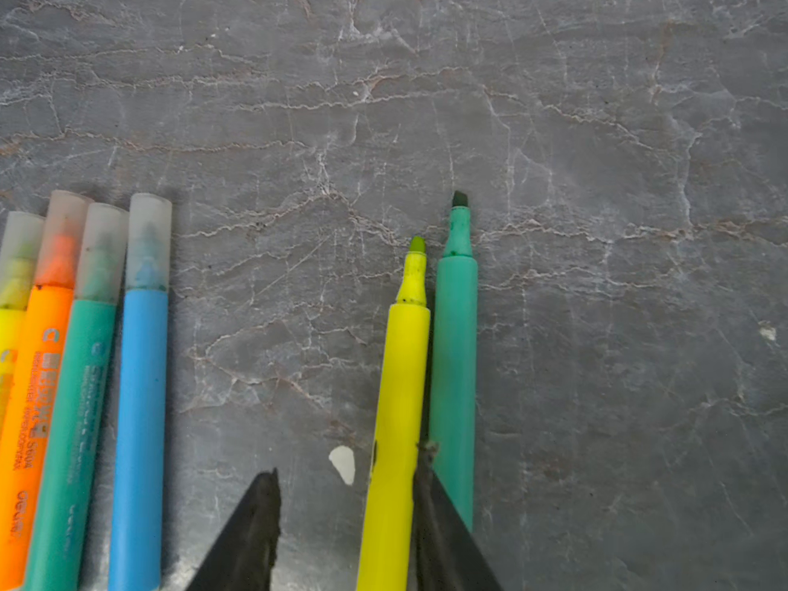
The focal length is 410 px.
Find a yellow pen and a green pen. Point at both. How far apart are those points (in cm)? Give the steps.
Yellow pen: pixel (381, 590), depth ≈ 12.6 cm
Green pen: pixel (457, 273), depth ≈ 14.7 cm
Difference in the image plane ≈ 9.5 cm
Depth difference = 14.7 - 12.6 = 2.1 cm
Distance = √(difference in the image plane² + depth difference²) = √(9.5² + 2.1²) = 9.7 cm
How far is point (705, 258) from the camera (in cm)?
15.9
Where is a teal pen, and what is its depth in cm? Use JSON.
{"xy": [67, 477], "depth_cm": 13.7}
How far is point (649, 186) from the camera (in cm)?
16.6
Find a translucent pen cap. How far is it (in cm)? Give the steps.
Pixel: (151, 210)
Edges: (147, 289), (150, 194)
Size in the image = √((150 - 147)² + (289 - 194)²) = 95 px
Real size ≈ 3.5 cm
Distance = focal length · real size / size in the image = 410 · 3.5 / 95 = 15.1 cm
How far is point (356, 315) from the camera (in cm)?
15.8
